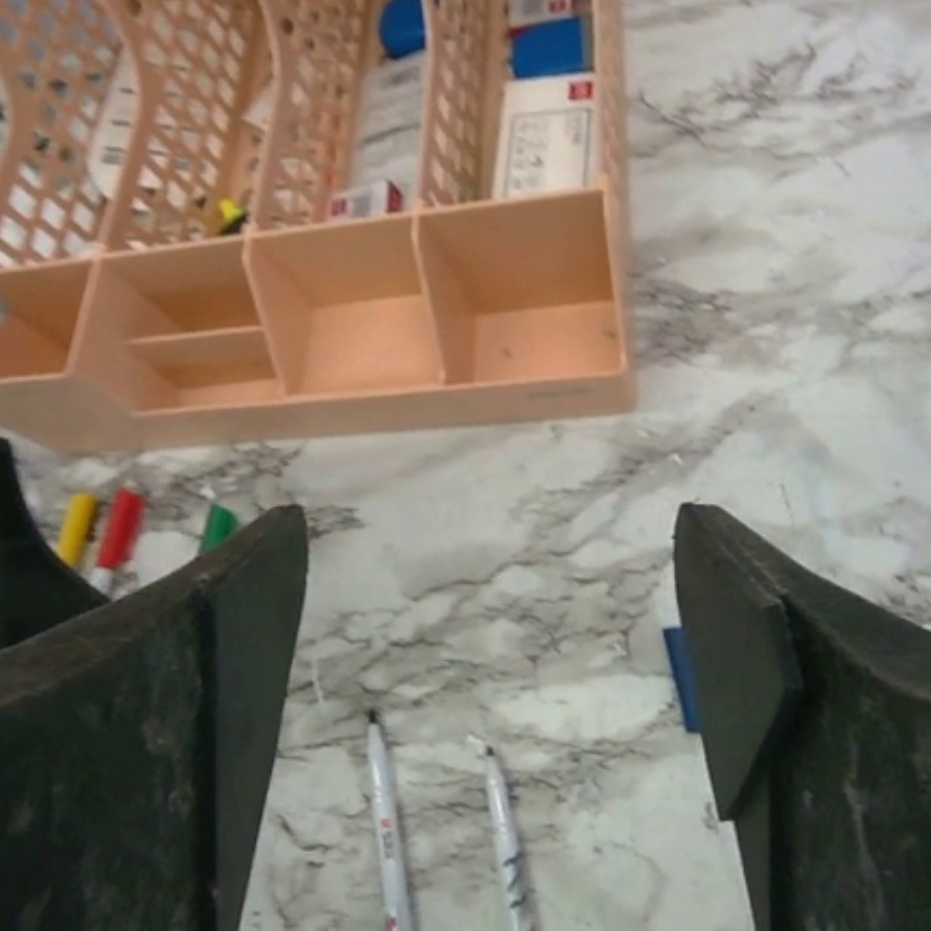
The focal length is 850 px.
How much more must the gripper move forward for its fingers to be level with the pen at column 384, row 789?
Options: 25mm | 42mm
25mm

The pen at column 384, row 789 sideways from the fingers: how far?
Options: left by 53mm | right by 53mm
left by 53mm

